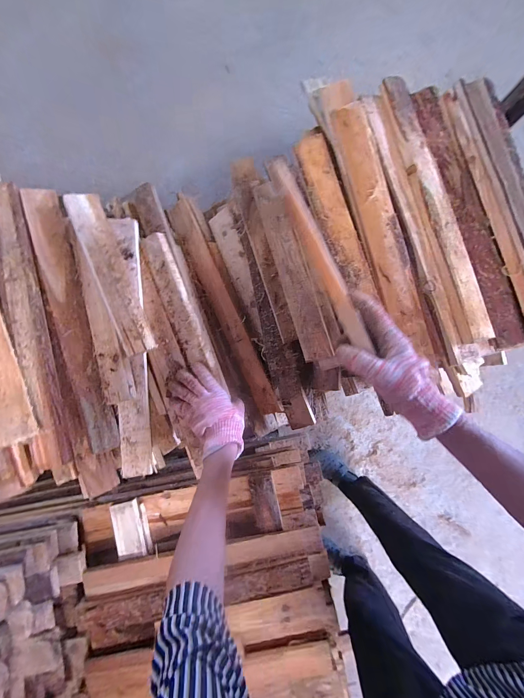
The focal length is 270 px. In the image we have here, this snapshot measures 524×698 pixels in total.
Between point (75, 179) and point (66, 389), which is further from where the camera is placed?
point (75, 179)

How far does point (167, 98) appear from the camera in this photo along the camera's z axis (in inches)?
44.66

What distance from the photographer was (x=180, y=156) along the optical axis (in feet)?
3.792

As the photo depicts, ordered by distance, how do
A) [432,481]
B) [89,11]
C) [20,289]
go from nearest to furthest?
[20,289]
[432,481]
[89,11]

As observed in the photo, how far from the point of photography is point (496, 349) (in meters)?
0.507

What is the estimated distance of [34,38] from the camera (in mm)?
1136

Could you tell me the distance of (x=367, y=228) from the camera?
1.561 ft

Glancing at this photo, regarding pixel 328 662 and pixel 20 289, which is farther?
pixel 328 662

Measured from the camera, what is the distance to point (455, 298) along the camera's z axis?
1.487ft

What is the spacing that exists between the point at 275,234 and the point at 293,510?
0.599 metres

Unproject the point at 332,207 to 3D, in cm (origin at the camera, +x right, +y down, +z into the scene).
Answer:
(12.2, -24.6, 47.4)

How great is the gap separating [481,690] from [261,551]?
354mm

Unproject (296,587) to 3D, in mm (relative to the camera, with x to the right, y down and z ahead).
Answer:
(68, 470, 537)

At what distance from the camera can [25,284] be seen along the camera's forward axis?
47.4 cm

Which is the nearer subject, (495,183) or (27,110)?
(495,183)

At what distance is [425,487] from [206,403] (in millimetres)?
973

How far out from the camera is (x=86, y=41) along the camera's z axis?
3.738 ft

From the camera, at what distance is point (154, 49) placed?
44.38 inches

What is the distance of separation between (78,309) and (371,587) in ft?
3.215

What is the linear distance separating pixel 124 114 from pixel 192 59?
0.356 meters

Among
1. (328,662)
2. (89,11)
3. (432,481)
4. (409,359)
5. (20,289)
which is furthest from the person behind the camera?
(89,11)

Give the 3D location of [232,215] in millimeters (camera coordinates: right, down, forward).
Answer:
(-62, -282, 579)

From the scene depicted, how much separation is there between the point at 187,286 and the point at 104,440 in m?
0.333
